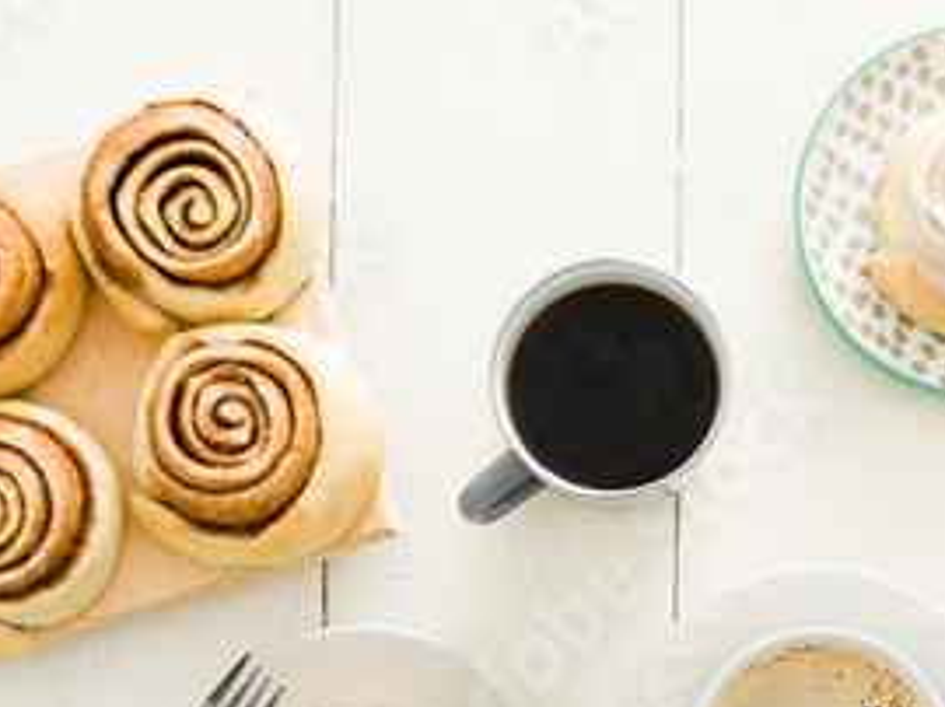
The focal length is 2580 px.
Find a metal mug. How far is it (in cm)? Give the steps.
Location: (519, 460)
Endpoints: (470, 519), (677, 278)
Apparent size = √((677 − 470)² + (519 − 278)²) = 318 px
Actual size ≈ 11.9 cm
Depth = focal length × actual size ÷ apparent size = 2580 × 11.9 ÷ 318 = 96.5 cm
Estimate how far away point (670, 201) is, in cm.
106.0
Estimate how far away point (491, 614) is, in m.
1.05
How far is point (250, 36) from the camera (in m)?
1.06
